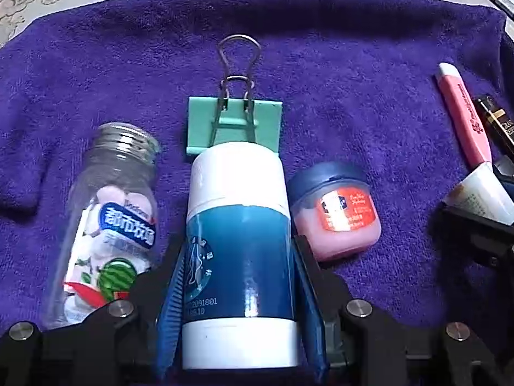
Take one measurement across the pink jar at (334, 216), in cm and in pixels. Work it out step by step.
Real span: about 3.7 cm
Edges: (318, 163), (347, 255)
Apparent span = sqrt((347 - 318)^2 + (255 - 163)^2) = 96 px
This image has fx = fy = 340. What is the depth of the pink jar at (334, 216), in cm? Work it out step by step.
Distance = focal length * real span / apparent span = 340 * 3.7 / 96 = 13.1 cm
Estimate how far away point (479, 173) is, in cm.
12.1
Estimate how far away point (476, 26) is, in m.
0.19
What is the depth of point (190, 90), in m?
0.17
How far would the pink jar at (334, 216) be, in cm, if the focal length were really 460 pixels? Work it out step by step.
Distance = focal length * real span / apparent span = 460 * 3.7 / 96 = 17.7 cm
